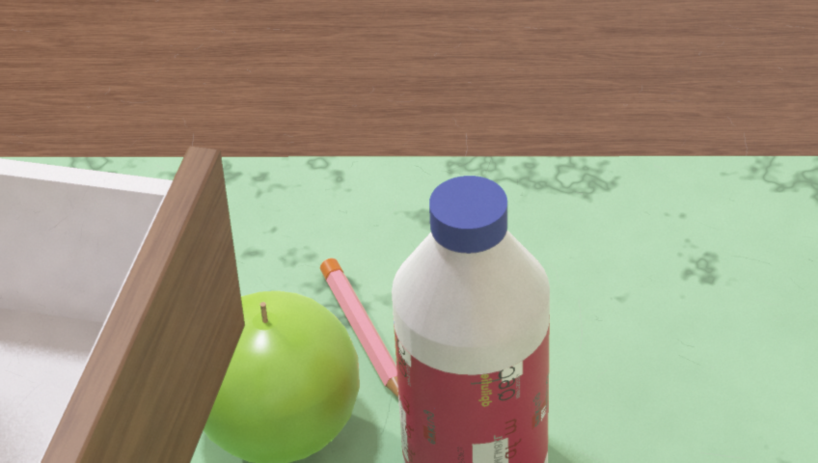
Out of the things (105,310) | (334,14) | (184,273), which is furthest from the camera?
(334,14)

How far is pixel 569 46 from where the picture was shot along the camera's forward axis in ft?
8.38

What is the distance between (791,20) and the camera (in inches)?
101.42

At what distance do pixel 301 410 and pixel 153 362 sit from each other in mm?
168

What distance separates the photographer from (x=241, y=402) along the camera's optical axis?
0.82 metres

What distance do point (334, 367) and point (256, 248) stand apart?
0.15 meters

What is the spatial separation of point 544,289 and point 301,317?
11.5cm

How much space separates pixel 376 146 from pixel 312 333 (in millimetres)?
1607

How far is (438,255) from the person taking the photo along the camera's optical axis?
29.77 inches

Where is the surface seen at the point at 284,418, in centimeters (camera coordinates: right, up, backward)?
(-5.2, -7.8, -81.7)

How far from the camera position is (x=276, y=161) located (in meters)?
1.01

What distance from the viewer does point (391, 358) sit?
89.5cm

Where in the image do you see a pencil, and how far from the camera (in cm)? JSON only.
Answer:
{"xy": [361, 323], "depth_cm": 90.9}

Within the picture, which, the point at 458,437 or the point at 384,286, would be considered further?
the point at 384,286

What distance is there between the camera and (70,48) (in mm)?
2595

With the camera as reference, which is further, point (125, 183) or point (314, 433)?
point (314, 433)

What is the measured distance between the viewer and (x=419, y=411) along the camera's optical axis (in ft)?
2.62

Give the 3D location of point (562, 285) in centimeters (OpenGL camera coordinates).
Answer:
(7.3, -2.6, -93.4)
